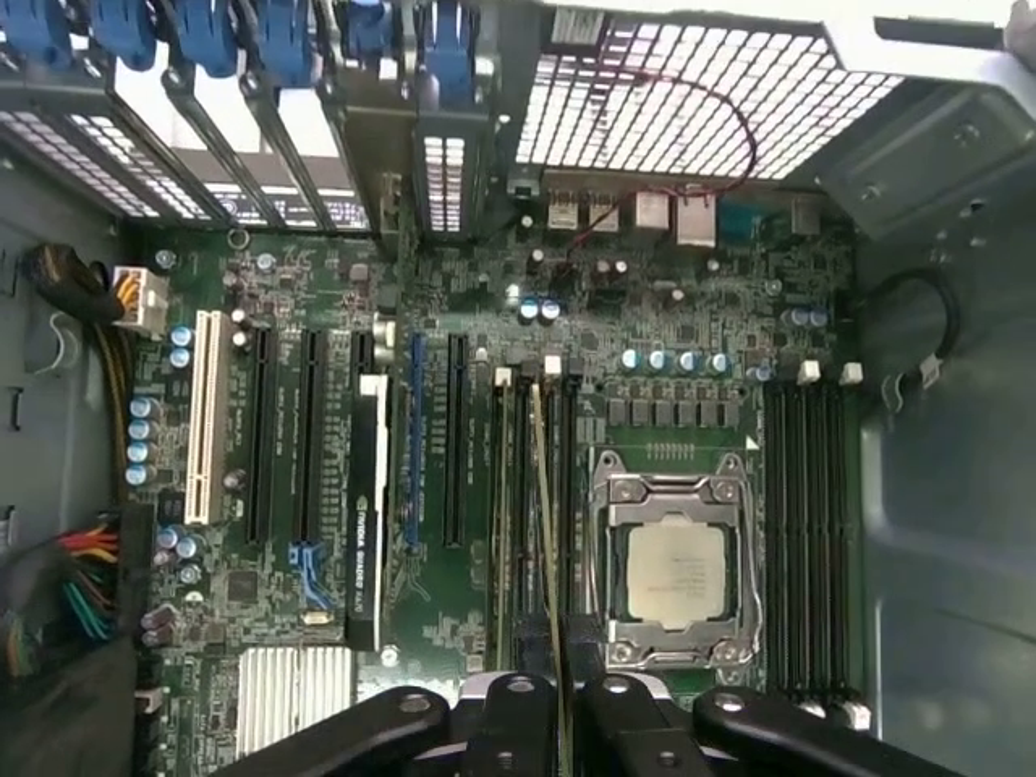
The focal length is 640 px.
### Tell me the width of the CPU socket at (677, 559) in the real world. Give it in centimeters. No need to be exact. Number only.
7

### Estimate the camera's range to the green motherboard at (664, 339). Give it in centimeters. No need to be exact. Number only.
29

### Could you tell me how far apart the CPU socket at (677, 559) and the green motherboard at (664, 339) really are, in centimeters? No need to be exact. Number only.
10

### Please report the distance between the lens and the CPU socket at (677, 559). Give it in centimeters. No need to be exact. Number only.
28

